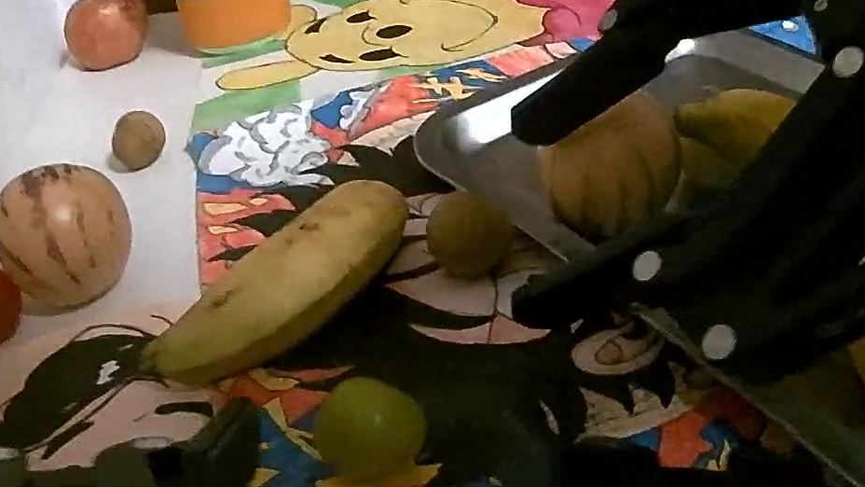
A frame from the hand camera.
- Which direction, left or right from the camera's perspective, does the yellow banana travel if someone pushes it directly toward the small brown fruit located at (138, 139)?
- Left.
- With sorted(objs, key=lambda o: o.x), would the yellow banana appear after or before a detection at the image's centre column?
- Before.
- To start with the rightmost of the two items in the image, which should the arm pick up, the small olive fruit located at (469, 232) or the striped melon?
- The small olive fruit.
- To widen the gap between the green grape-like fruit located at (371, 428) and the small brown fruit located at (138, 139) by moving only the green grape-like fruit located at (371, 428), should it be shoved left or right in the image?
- Right.
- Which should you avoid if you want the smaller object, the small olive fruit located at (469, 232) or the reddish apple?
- The reddish apple.
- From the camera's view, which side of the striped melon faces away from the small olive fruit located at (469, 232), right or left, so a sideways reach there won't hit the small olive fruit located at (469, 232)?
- Left.
